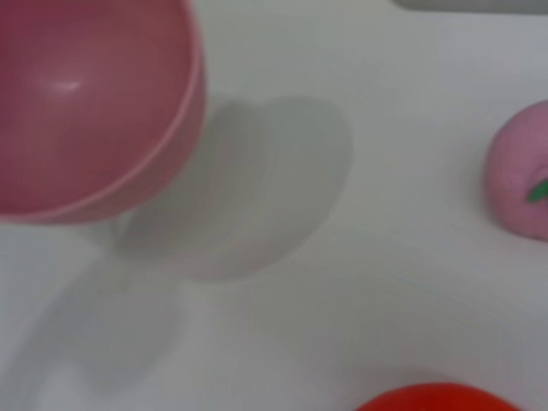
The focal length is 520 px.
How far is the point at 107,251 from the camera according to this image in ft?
1.141

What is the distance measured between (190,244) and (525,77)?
0.227 meters

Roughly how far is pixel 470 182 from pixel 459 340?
9.0 centimetres

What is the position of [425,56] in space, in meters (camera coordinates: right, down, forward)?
(0.100, -0.103, 0.359)

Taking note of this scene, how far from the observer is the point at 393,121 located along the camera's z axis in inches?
13.00

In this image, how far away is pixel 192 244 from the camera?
32.3 cm

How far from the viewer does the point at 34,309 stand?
0.343 meters

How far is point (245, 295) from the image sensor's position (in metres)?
0.286

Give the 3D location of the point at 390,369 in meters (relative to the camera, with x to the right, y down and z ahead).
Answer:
(0.049, 0.072, 0.232)

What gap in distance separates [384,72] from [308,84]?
56 millimetres

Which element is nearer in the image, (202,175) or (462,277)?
(462,277)

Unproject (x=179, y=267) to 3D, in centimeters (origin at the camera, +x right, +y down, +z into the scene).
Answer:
(-6.1, 3.7, 31.6)

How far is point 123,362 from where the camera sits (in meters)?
0.288

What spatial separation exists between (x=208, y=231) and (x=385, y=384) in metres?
0.147

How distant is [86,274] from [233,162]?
0.122 meters

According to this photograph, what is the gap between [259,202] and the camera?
326 millimetres

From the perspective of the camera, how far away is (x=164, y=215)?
35.0 centimetres

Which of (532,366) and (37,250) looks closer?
(532,366)

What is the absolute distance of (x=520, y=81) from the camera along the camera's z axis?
314 millimetres

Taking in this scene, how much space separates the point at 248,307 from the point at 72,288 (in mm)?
133
